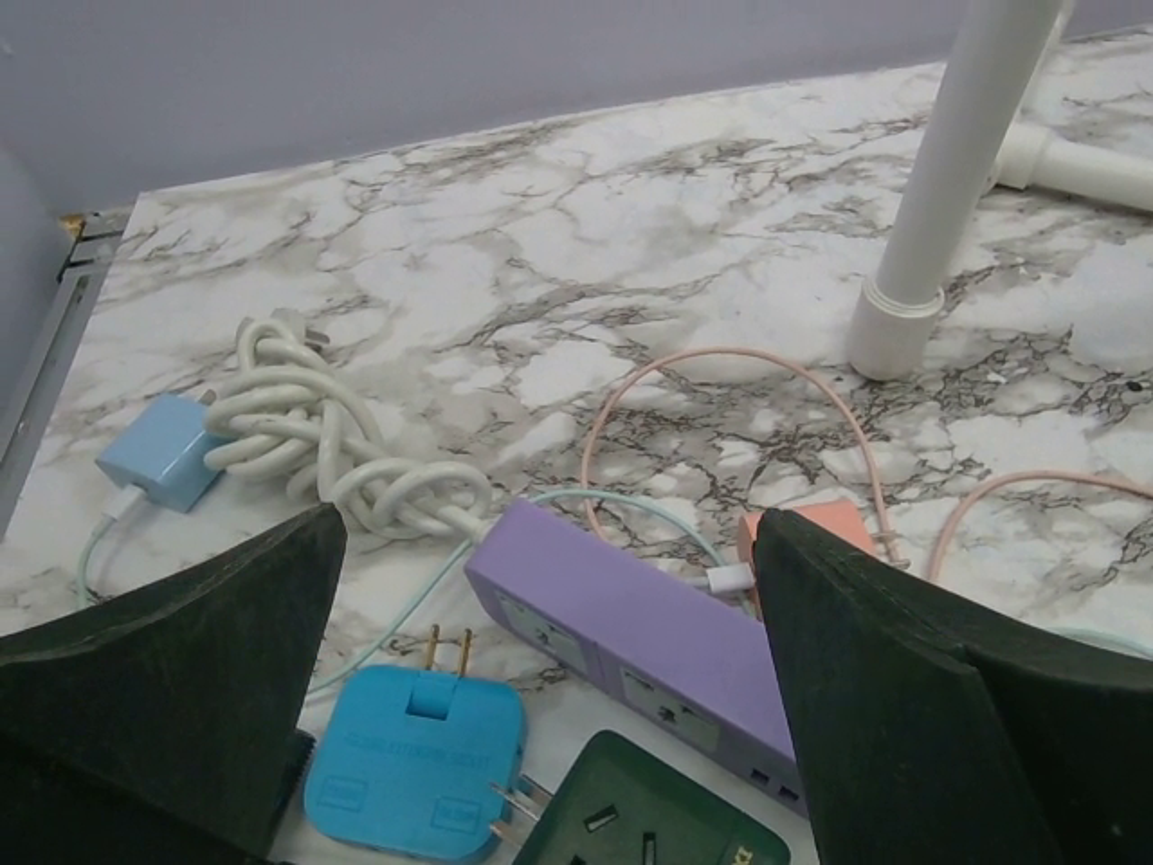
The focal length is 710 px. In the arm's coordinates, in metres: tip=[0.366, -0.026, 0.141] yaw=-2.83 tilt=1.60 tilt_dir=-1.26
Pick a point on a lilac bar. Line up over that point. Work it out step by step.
Lilac bar: at (658, 644)
Going straight down, the gripper lands at: (591, 735)
Offset right in the image ≈ 0.024 m
Offset up in the image ≈ 0.008 m
Image right, in the arm's axes = (cos(yaw), sin(yaw)) = (cos(-2.83), sin(-2.83)) = (-0.952, -0.307)
Image up, in the arm's axes = (-sin(yaw), cos(yaw)) = (0.307, -0.952)
Move = offset right × image right + offset up × image up = 0.024 × (-0.952, -0.307) + 0.008 × (0.307, -0.952) = (-0.020, -0.015) m
New position = tip + move = (0.366, -0.026) + (-0.020, -0.015) = (0.346, -0.041) m
Length of the move = √((-0.020)² + (-0.015)²) = 0.025 m
Lined up to begin with (within 0.02 m)? 0.025 ≥ 0.02, so no
